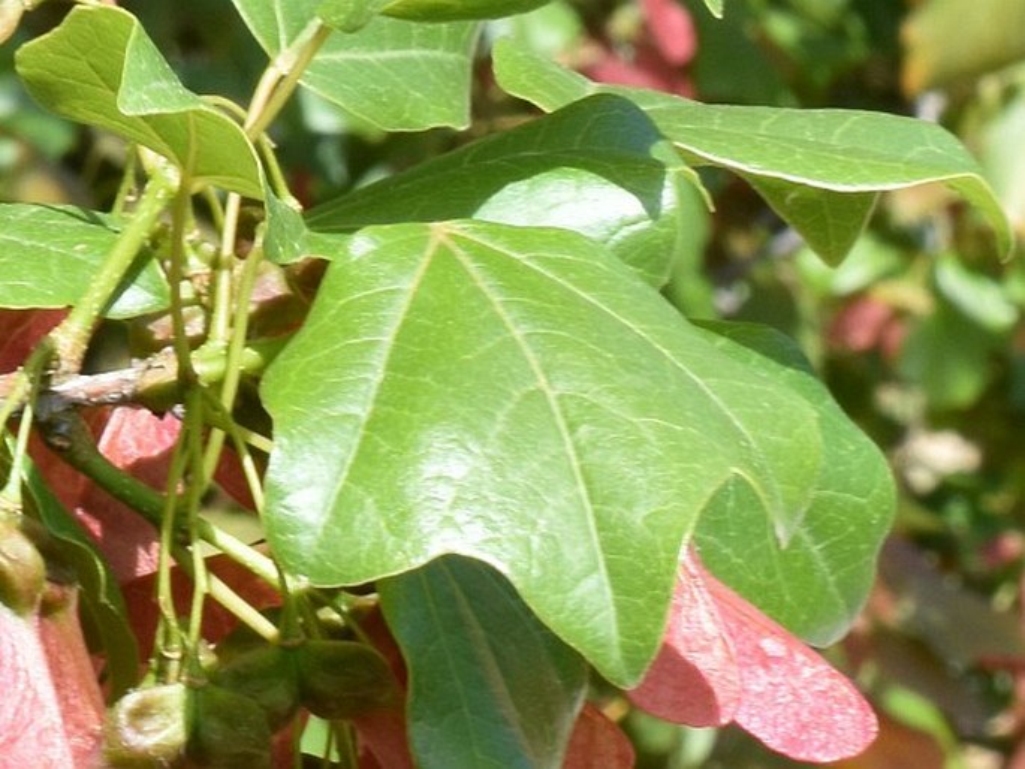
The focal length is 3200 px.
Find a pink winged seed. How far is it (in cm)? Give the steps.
Location: (760, 671)
Opposite edges: (668, 629), (868, 742)
Size in the image = √((868 − 668)² + (742 − 629)²) = 230 px
Physical size ≈ 1.8 cm
Distance = focal length × physical size / size in the image = 3200 × 1.8 / 230 = 25.0 cm
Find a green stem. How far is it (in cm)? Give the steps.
Location: (111, 274)
Opposite edges: (59, 371), (169, 169)
Size in the image = √((169 − 59)² + (371 − 169)²) = 230 px
Physical size ≈ 1.8 cm
Distance = focal length × physical size / size in the image = 3200 × 1.8 / 230 = 25.0 cm
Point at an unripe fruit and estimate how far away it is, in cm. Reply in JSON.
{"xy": [343, 678], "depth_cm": 24.2}
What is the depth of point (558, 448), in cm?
23.1
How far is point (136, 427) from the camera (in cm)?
27.6
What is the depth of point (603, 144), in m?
0.270
